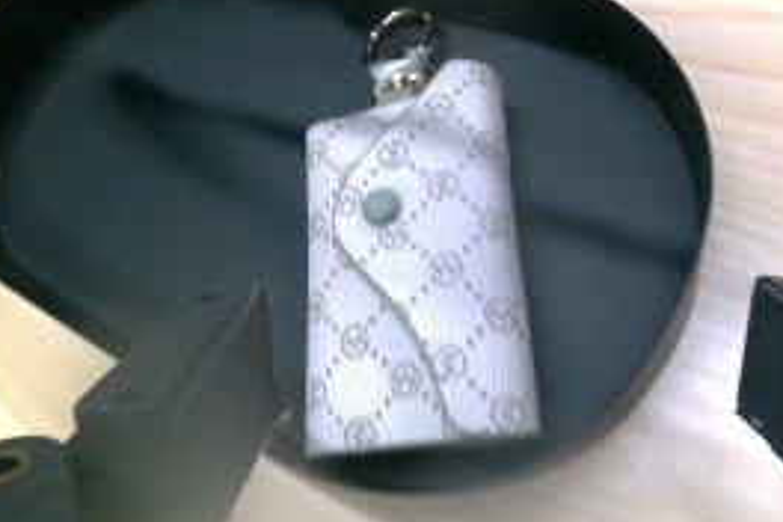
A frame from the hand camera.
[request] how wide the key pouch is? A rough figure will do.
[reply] around 6 cm
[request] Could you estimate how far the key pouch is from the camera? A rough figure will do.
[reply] around 17 cm
